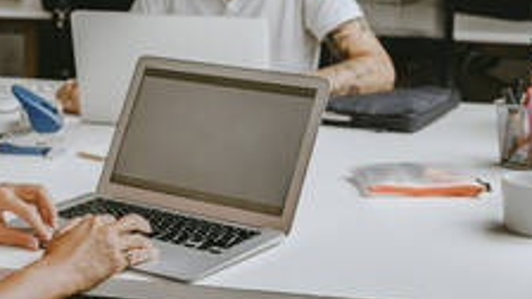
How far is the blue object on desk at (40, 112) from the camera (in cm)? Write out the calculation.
Edges: (19, 84), (47, 133)
Actual size ≈ 11.6 cm
Size in pixels = √((47 − 19)² + (133 − 84)²) = 56 px
Focal length ≈ 930 px
Depth = focal length × actual size ÷ size in pixels = 930 × 11.6 ÷ 56 = 192.6 cm
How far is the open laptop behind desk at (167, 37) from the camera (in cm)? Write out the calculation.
Edges: (74, 65), (270, 65)
Actual size ≈ 39.4 cm
Size in pixels = 270 − 74 = 196 px
Depth = focal length × actual size ÷ size in pixels = 930 × 39.4 ÷ 196 = 186.9 cm
